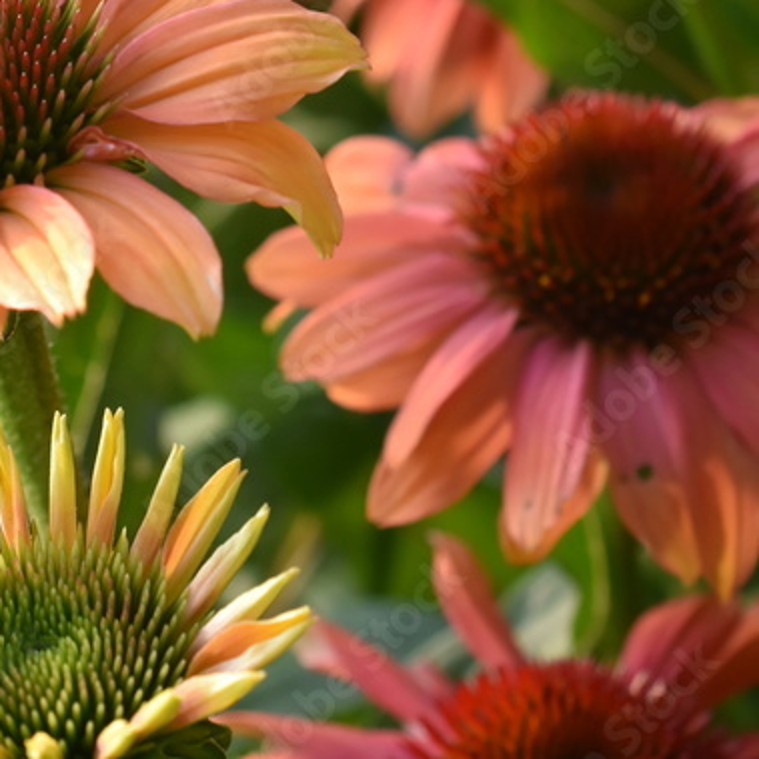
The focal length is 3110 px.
- I'm curious how wide the orange petal near column 231, row 63 is. Use m. A rough figure will do. Format: JSON
- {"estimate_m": 0.01}
